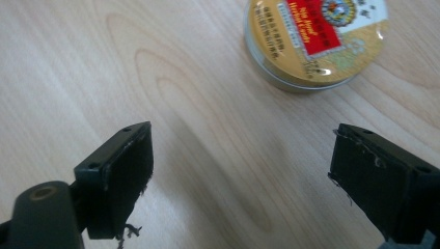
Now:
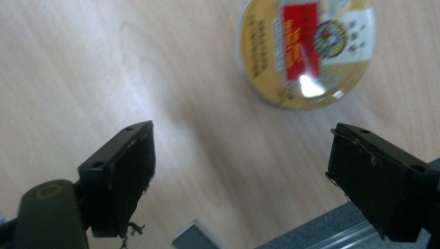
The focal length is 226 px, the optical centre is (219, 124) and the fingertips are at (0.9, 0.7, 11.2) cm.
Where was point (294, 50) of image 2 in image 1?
[306, 26]
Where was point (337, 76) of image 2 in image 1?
[359, 40]
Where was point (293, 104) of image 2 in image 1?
[323, 76]
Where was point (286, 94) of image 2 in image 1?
[313, 68]
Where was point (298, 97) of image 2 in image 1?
[326, 68]
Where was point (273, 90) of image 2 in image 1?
[298, 66]
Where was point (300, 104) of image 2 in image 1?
[331, 75]
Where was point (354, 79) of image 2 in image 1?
[379, 39]
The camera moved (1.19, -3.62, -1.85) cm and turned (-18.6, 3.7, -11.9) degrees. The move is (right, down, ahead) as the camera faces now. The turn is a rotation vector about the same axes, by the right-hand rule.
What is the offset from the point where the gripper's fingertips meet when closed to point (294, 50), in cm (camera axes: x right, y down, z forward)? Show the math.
In image 1: (306, 26)
Lens distortion: small
With the camera's turn undone = (306, 26) rotated by (18.6, -3.7, 11.9) degrees = (336, -49)
Parallax in y = -49 − 50 = -99 px
Pixels from centre = -49 − 124 = -173 px
Depth = (focal length × move down − pixels from centre × move ahead) / parallax = (226 × (-3.62) − (-173) × (-1.85)) / (-99) = (-818.12 − 320.05) / (-99) = -1138.17 / (-99) = 11.5 cm
Right of the camera = (x − centre x) × depth / focal length = (294 − 219) × 11.5 / 226 = 3.8 cm
Down from the camera = (y − centre y) × depth / focal length = (50 − 124) × 11.5 / 226 = -3.8 cm
Offset = (right, down, depth) − fingertips = (3.8, -3.8, 11.5) − (0.9, 0.7, 11.2) = (2.9, -4.5, 0.3) cm
Would the fingertips close on that exact spot? no
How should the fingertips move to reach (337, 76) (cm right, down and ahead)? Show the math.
In image 1: (359, 40)
Lens distortion: small
With the camera's turn undone = (359, 40) rotated by (18.6, -3.7, 11.9) degrees = (385, -15)
Parallax in y = -15 − 76 = -91 px
Pixels from centre = -15 − 124 = -139 px
Depth = (focal length × move down − pixels from centre × move ahead) / parallax = (226 × (-3.62) − (-139) × (-1.85)) / (-91) = (-818.12 − 257.15) / (-91) = -1075.27 / (-91) = 11.8 cm
Right of the camera = (x − centre x) × depth / focal length = (337 − 219) × 11.8 / 226 = 6.2 cm
Down from the camera = (y − centre y) × depth / focal length = (76 − 124) × 11.8 / 226 = -2.5 cm
Offset = (right, down, depth) − fingertips = (6.2, -2.5, 11.8) − (0.9, 0.7, 11.2) = (5.3, -3.2, 0.6) cm
Would the fingertips close on that exact spot? no
